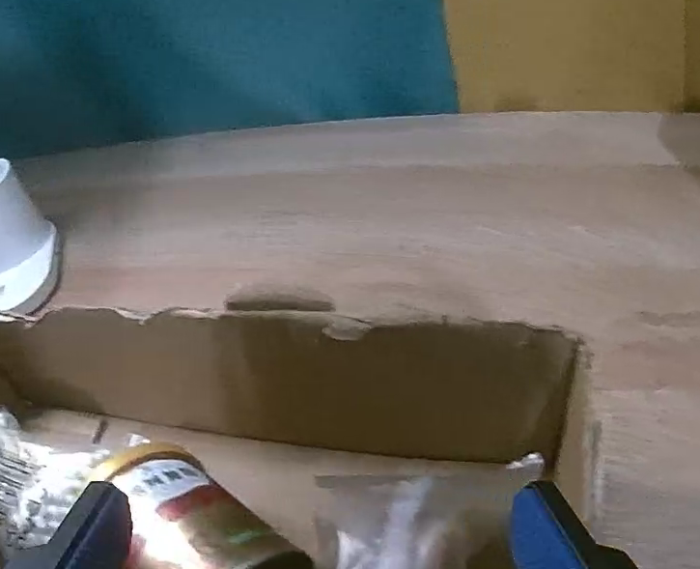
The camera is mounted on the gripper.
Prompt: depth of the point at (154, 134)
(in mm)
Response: I'd say 481 mm.

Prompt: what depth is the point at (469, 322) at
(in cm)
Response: Looks like 16.7 cm.

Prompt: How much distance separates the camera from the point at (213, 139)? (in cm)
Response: Looks like 46.0 cm.

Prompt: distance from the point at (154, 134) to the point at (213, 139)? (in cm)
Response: Estimated: 6.4 cm.

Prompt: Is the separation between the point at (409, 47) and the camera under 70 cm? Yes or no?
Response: yes

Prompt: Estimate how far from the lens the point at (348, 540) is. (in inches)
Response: About 5.9 in from the camera.

